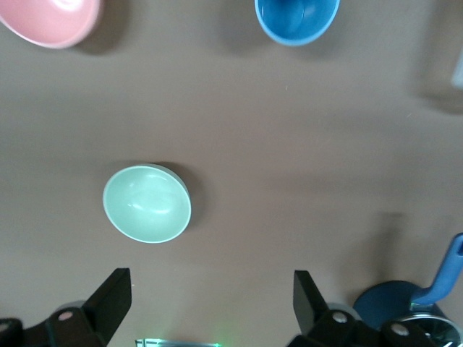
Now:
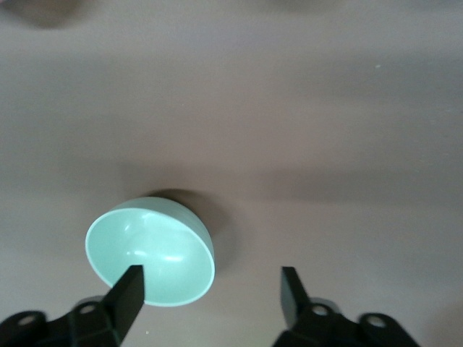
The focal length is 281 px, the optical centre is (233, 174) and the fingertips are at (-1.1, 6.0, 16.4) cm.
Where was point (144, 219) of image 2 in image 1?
[144, 181]
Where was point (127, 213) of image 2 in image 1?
[138, 171]
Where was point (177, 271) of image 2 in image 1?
[162, 220]
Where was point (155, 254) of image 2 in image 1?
[148, 208]
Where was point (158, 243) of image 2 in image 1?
[151, 201]
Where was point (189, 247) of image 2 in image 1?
[172, 203]
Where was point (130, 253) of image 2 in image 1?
[131, 205]
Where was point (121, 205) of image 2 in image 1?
[134, 165]
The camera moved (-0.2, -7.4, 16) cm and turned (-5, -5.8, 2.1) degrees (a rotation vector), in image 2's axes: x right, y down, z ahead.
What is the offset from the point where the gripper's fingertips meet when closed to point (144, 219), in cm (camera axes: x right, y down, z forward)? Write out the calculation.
In image 1: (144, 181)
Lens distortion: small
With the camera's turn undone = (144, 181) rotated by (5, 5.8, -2.1) degrees = (174, 159)
Parallax in y = 159 - 219 = -60 px
Pixels from centre = 159 - 174 = -15 px
Depth = (focal length * move down - pixels from centre * move ahead) / parallax = (281 * (-7.4) - (-15) * 16) / (-60) = (-2079.4 - (-240)) / (-60) = -1839.4 / (-60) = 30.7 cm
Right of the camera = (x - centre x) * depth / focal length = (144 - 233) * 30.7 / 281 = -9.7 cm
Down from the camera = (y - centre y) * depth / focal length = (219 - 174) * 30.7 / 281 = 4.9 cm
From the fingertips = (right, down, depth) - fingertips = (-9.7, 4.9, 30.7) - (-1.1, 6.0, 16.4) = (-8.6, -1.1, 14.3) cm
Would closing now pinch that exact spot? no
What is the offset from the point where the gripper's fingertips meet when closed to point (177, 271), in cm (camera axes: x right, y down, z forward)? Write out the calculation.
In image 1: (162, 220)
Lens distortion: small
With the camera's turn undone = (162, 220) rotated by (5, 5.8, -2.1) degrees = (193, 196)
Parallax in y = 196 - 271 = -75 px
Pixels from centre = 196 - 174 = 22 px
Depth = (focal length * move down - pixels from centre * move ahead) / parallax = (281 * (-7.4) - 22 * 16) / (-75) = (-2079.4 - 352) / (-75) = -2431.4 / (-75) = 32.4 cm
Right of the camera = (x - centre x) * depth / focal length = (177 - 233) * 32.4 / 281 = -6.5 cm
Down from the camera = (y - centre y) * depth / focal length = (271 - 174) * 32.4 / 281 = 11.2 cm
From the fingertips = (right, down, depth) - fingertips = (-6.5, 11.2, 32.4) - (-1.1, 6.0, 16.4) = (-5.4, 5.2, 16.0) cm
Would closing now pinch that exact spot? no
